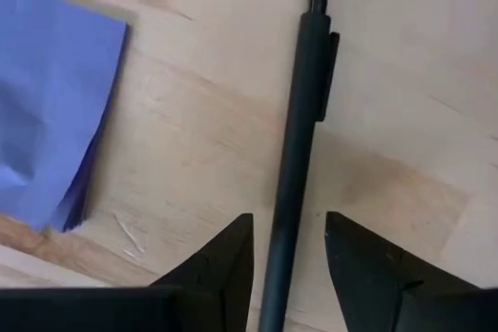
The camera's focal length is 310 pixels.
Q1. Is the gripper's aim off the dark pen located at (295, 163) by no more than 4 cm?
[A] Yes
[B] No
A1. [A] Yes

